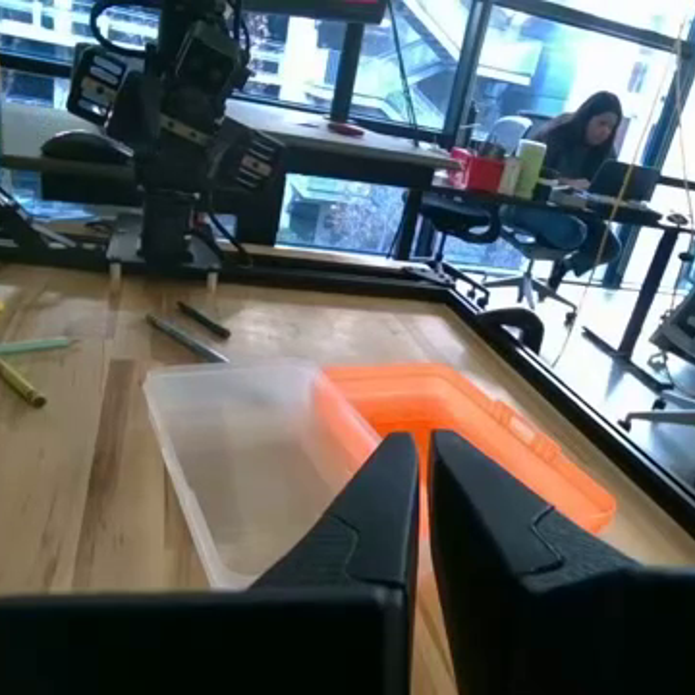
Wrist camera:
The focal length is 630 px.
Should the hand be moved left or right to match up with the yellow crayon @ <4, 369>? left
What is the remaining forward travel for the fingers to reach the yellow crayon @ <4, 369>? 32.4 centimeters
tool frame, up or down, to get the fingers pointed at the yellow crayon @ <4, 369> down
